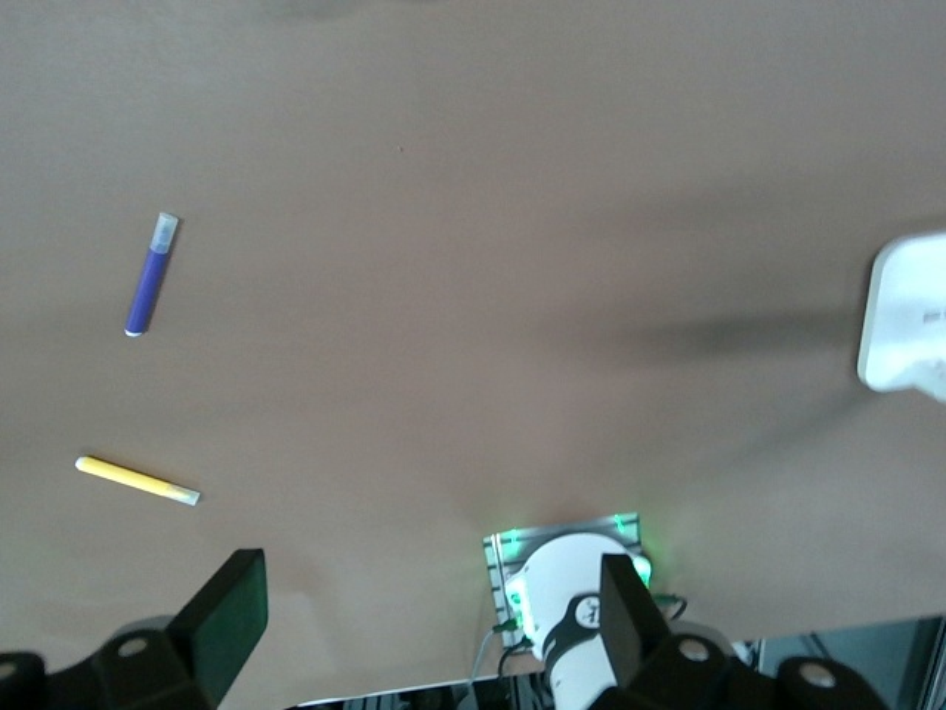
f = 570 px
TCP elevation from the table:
424 millimetres
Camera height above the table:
547 millimetres
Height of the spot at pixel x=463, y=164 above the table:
0 millimetres
